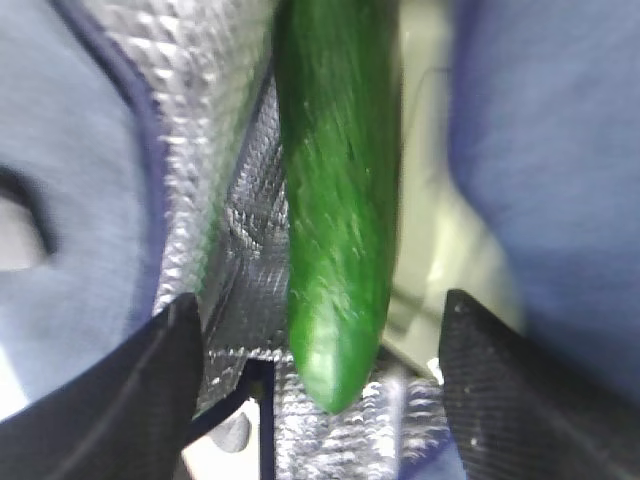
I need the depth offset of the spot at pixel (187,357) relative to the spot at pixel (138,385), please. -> About 26 mm.
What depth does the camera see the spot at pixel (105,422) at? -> About 68 mm.
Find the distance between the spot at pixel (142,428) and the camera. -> About 81 mm.
